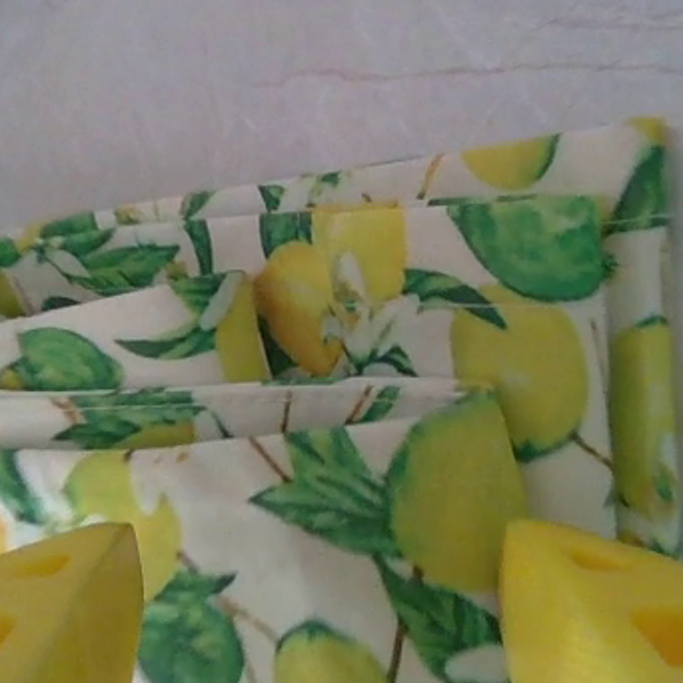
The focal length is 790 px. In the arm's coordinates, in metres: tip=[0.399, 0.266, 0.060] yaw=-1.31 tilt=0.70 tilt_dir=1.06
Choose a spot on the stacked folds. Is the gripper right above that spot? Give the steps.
Stacked folds: pixel (334, 368)
Spot straight below the gripper: (336, 552)
Gap right in the image ≈ -0.009 m
Gap up in the image ≈ 0.020 m
Image right, in the arm's axes = (cos(yaw), sin(yaw)) = (cos(-1.31), sin(-1.31)) = (0.258, -0.966)
Image up, in the arm's axes = (-sin(yaw), cos(yaw)) = (0.966, 0.258)
Move = gap right · image right + gap up · image up = -0.009 · (0.258, -0.966) + 0.020 · (0.966, 0.258) = (0.017, 0.014) m
Target = tip + move = (0.399, 0.266) + (0.017, 0.014) = (0.416, 0.280) m
Length of the move = √(0.017² + 0.014²) = 0.022 m
Lined up (within 0.02 m)? 0.022 ≥ 0.02, so no
